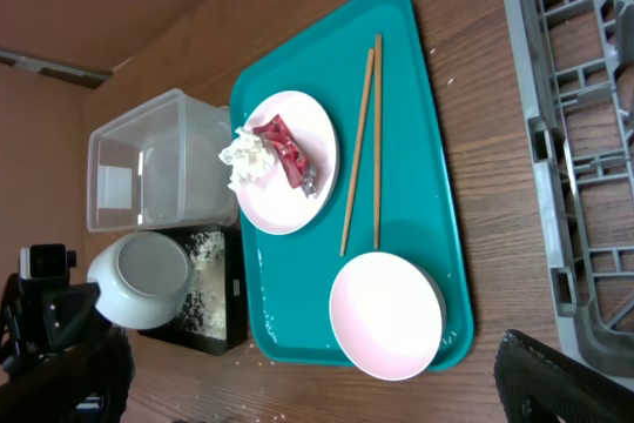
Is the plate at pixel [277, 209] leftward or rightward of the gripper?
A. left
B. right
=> A
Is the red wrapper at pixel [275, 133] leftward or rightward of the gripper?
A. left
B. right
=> A
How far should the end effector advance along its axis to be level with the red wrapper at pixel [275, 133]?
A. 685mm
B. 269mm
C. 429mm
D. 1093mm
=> C
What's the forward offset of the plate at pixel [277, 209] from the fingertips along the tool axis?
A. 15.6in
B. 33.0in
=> A
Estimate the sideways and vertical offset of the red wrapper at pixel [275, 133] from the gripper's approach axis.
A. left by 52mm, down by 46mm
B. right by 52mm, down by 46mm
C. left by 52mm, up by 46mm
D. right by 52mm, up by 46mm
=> A
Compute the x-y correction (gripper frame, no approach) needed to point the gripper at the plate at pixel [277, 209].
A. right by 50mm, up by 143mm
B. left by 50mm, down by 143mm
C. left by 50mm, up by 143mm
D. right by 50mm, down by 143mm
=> B
